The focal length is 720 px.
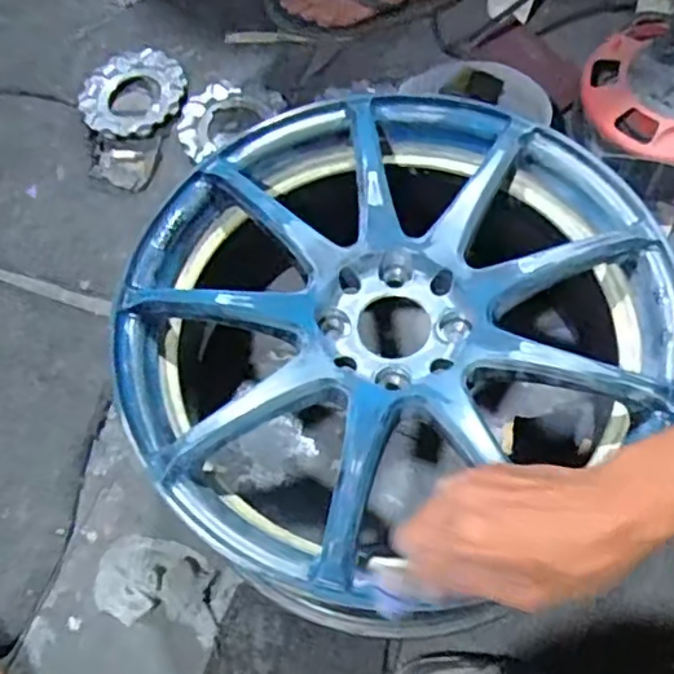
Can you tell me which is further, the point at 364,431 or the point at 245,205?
the point at 245,205

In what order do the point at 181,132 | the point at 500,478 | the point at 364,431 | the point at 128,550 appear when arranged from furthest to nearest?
the point at 181,132 > the point at 128,550 > the point at 364,431 > the point at 500,478

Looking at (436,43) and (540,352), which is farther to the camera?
(436,43)

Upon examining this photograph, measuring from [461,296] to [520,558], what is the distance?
0.810 feet

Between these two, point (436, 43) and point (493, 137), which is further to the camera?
point (436, 43)

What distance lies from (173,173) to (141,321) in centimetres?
34.2

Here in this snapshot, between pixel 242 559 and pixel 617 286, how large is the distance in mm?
364

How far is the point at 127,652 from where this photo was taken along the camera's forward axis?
63.9cm

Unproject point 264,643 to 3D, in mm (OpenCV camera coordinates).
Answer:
(-63, 268, 631)

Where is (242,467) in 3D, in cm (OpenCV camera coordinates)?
(-9.1, 12.6, 69.7)

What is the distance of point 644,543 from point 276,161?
43.2 centimetres

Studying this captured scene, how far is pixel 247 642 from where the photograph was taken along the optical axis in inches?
24.91

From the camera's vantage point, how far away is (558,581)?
386 millimetres

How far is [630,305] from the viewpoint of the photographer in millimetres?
578

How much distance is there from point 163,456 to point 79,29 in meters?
0.692

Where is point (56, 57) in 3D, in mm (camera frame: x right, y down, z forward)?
(-360, -358, 931)

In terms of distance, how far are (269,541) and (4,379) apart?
40.7 cm

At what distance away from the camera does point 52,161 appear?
2.850 feet

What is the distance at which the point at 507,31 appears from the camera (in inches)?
32.77

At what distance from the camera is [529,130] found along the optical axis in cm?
61.9

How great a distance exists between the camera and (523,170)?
0.635 meters

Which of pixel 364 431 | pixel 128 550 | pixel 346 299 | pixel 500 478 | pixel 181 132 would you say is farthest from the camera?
pixel 181 132

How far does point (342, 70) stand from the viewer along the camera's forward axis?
35.90 inches
